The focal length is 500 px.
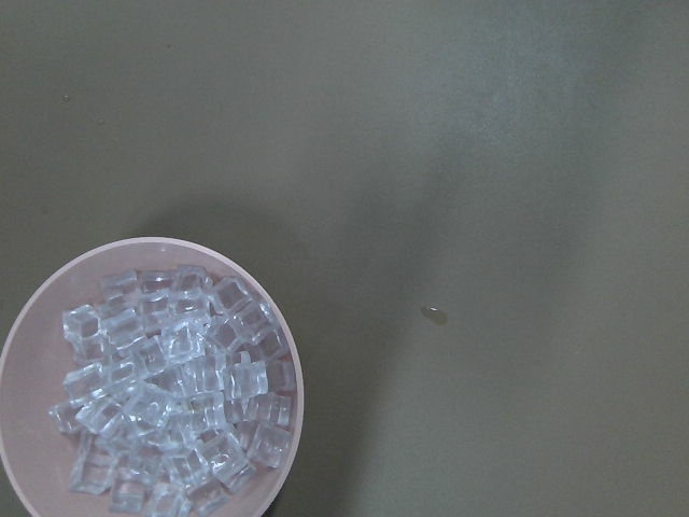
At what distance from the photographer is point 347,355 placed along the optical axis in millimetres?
392

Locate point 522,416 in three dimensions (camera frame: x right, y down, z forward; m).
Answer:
(0.133, 0.120, 0.375)

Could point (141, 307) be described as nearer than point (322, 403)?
Yes

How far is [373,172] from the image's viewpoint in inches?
16.03

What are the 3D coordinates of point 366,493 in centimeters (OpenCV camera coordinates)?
(1.6, 18.1, 37.9)

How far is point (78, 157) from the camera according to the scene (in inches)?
17.10

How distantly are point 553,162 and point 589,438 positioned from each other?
21.2 centimetres

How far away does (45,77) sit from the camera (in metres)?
0.45

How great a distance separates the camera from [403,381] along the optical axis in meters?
0.39

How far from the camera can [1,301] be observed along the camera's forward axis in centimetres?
42.6

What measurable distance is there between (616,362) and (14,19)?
596 mm

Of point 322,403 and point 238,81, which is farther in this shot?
point 238,81

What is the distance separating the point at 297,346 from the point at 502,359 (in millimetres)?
159

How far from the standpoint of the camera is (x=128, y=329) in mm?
352

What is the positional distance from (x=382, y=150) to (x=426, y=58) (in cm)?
8.6

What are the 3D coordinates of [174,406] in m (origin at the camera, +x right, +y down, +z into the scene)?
(-0.117, 0.102, 0.340)

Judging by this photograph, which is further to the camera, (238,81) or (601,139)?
(238,81)

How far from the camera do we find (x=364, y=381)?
38.9cm

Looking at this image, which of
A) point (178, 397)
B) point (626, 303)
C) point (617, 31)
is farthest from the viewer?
point (617, 31)

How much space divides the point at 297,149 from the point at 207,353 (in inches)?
7.13

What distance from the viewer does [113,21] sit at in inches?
17.61

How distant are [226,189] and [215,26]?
14.7 cm

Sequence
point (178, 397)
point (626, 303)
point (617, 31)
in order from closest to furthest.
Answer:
point (178, 397) → point (626, 303) → point (617, 31)
